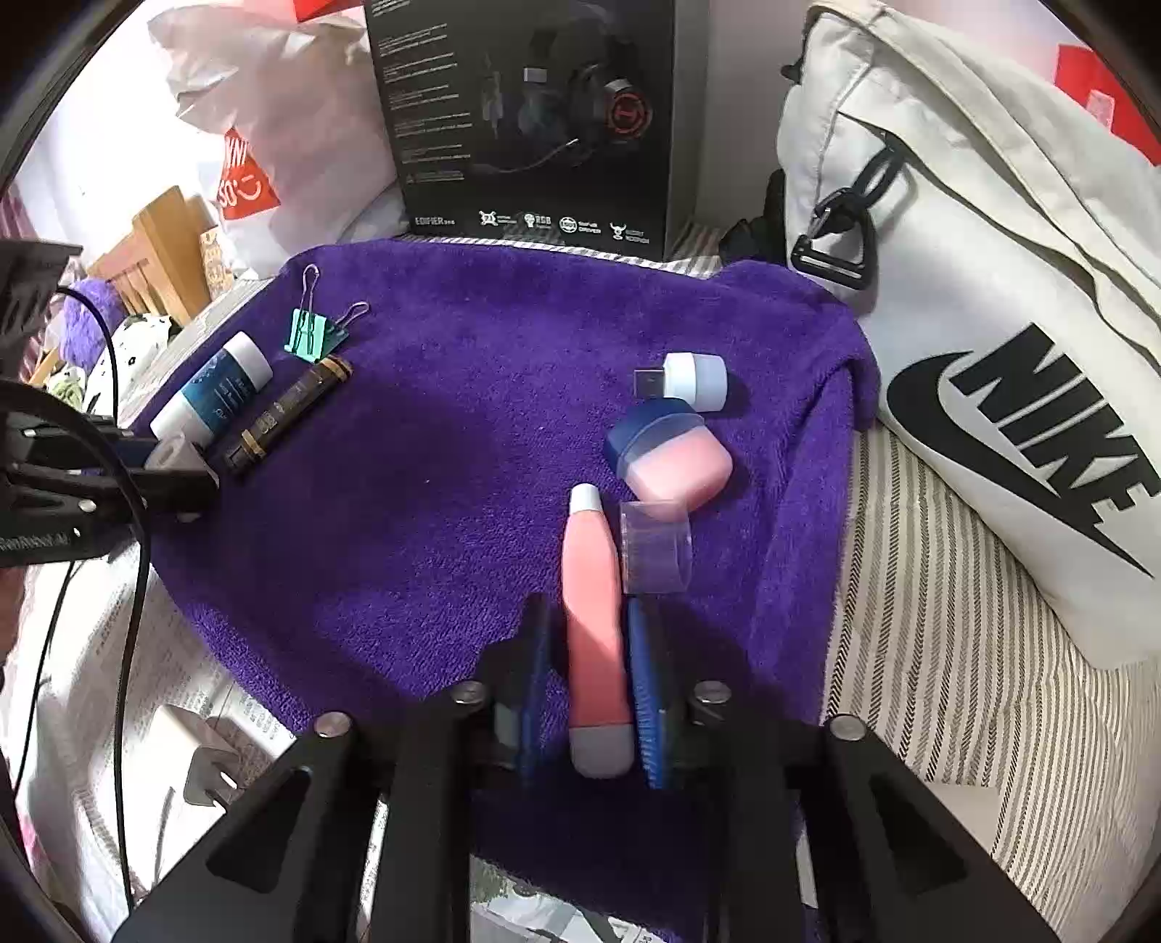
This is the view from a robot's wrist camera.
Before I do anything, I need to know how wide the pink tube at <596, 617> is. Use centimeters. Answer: 1.4 centimeters
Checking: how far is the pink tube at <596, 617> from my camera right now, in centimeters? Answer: 11.5 centimeters
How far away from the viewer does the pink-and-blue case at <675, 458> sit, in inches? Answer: 5.5 inches
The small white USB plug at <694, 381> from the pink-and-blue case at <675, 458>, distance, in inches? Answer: 1.4 inches
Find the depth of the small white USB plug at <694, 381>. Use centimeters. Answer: 15.6 centimeters
